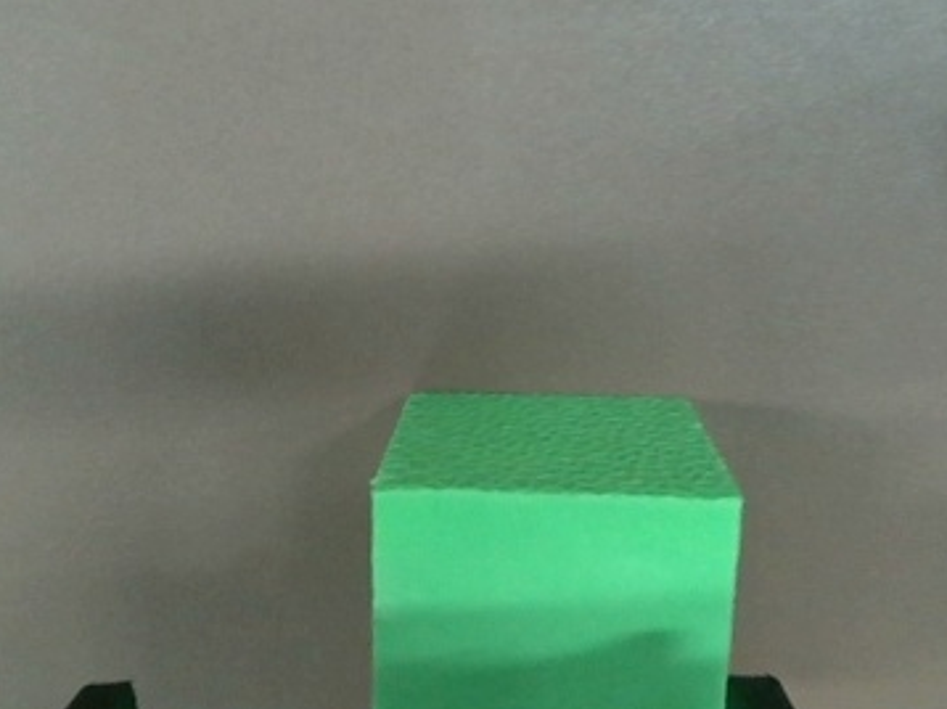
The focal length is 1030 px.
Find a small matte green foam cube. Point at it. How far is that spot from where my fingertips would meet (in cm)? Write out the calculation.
Where the fingertips would meet: pixel (433, 702), depth: about 16.4 cm
Small matte green foam cube: pixel (556, 535), depth: about 16.3 cm
Ahead = object depth - fingertip depth = 16.3 - 16.4 = -0.1 cm
Right of the fingertips: about 2.0 cm
Down from the fingertips: about -2.7 cm
Distance = sqrt(ahead^2 + right^2 + down^2) = sqrt((-0.1)^2 + 2.0^2 + (-2.7)^2) = 3.4 cm
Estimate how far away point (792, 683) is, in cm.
22.9
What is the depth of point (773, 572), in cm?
22.4
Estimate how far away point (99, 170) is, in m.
0.213
